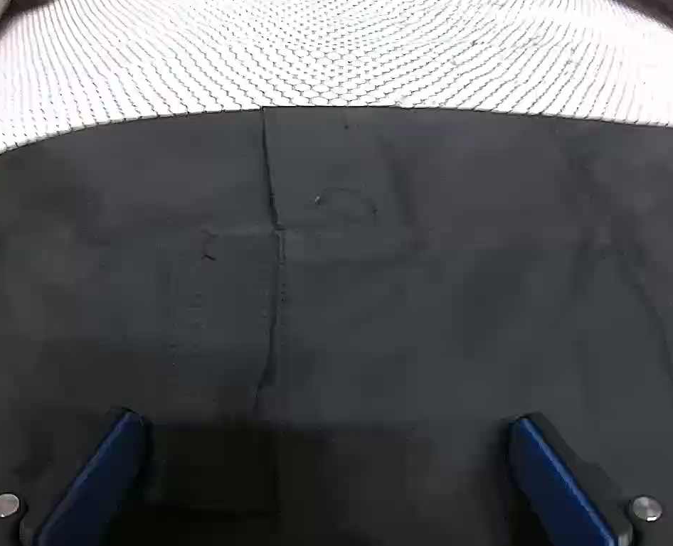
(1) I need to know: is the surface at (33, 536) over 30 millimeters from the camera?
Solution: Yes.
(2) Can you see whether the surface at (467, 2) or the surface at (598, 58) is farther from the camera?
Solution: surface at (467, 2)
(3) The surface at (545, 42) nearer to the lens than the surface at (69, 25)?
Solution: Yes.
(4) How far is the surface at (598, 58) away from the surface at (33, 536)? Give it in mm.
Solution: 494
